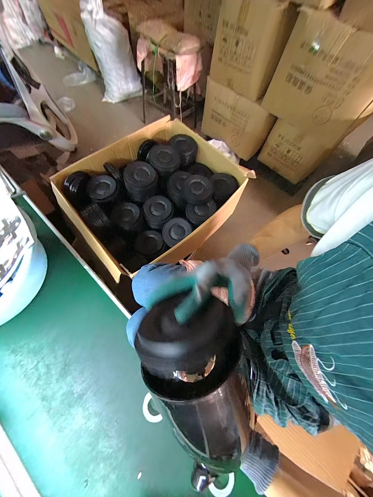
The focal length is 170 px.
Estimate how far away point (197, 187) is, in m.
0.65
